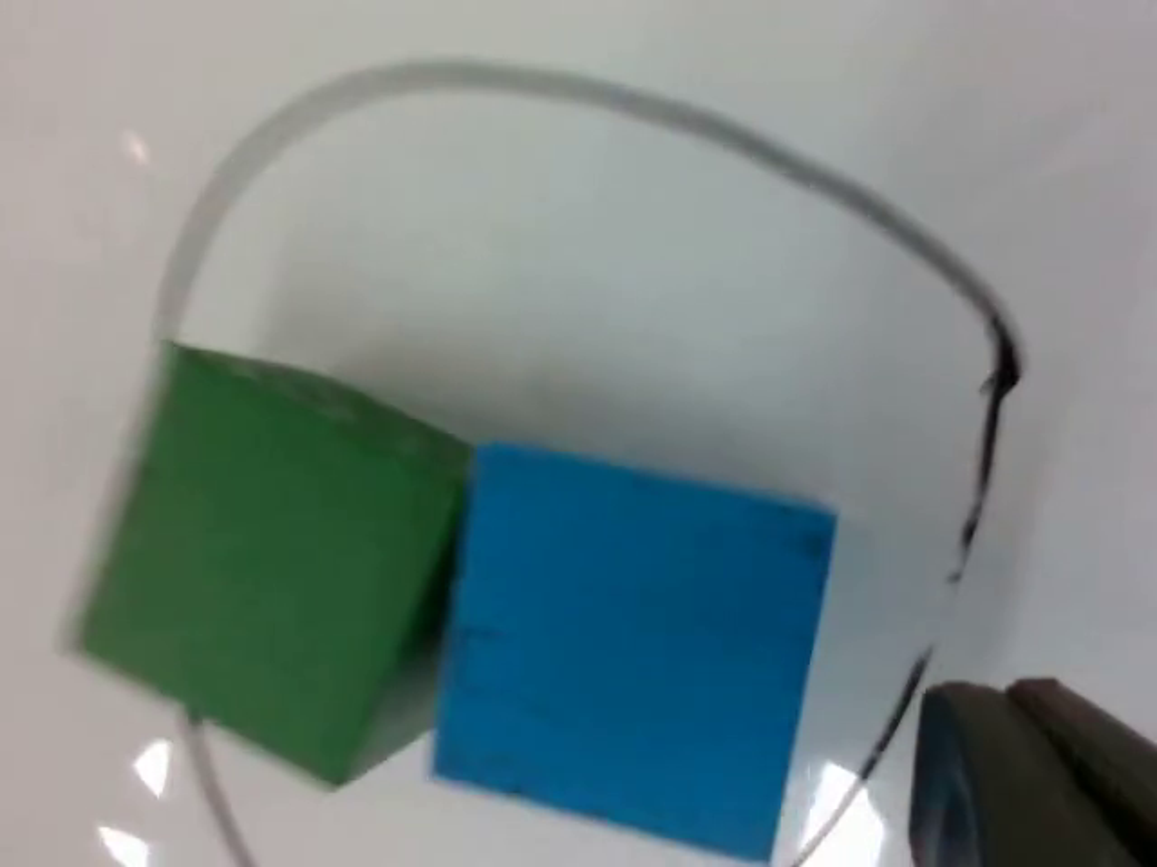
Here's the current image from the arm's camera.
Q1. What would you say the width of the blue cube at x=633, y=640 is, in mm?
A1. Approximately 49 millimeters.

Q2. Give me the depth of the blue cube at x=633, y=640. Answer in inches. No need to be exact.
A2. The depth is 6 inches.

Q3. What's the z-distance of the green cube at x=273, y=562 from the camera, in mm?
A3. Its depth is about 161 millimeters.

